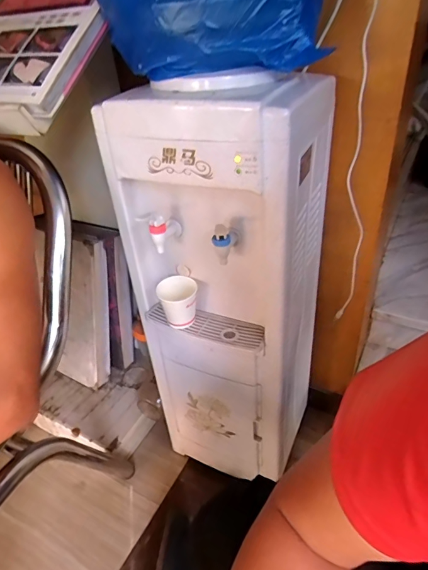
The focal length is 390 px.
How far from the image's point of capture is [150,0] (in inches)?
15.86

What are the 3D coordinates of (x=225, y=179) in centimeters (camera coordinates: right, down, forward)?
(1.4, -13.2, 48.2)

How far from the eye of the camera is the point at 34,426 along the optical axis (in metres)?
1.115

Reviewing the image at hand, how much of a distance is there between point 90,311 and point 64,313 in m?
0.441

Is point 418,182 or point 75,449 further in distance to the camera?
point 418,182

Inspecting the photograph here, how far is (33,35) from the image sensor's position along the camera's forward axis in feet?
1.870

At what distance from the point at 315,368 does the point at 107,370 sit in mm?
582

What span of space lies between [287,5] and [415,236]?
51.54 inches

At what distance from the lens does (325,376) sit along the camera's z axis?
1.043 meters

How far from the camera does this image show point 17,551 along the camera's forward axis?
0.855 m

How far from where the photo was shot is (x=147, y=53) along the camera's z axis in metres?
0.454

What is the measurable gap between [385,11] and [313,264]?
1.341 ft

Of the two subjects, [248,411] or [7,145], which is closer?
[7,145]

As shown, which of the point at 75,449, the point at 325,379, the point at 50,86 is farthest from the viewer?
the point at 325,379

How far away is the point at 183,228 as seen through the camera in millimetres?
617

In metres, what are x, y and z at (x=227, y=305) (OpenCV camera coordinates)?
(0.024, 0.036, 0.671)

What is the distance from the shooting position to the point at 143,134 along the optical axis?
19.41 inches

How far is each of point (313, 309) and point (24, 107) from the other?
0.680 metres

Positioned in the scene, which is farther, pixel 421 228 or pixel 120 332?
pixel 421 228

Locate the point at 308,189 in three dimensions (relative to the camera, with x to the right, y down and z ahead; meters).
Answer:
(0.143, -0.145, 0.582)

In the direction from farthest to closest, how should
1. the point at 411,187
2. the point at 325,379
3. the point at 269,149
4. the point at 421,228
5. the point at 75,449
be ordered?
the point at 411,187
the point at 421,228
the point at 325,379
the point at 75,449
the point at 269,149

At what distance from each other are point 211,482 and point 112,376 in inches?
16.09

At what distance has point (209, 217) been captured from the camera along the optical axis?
0.581m
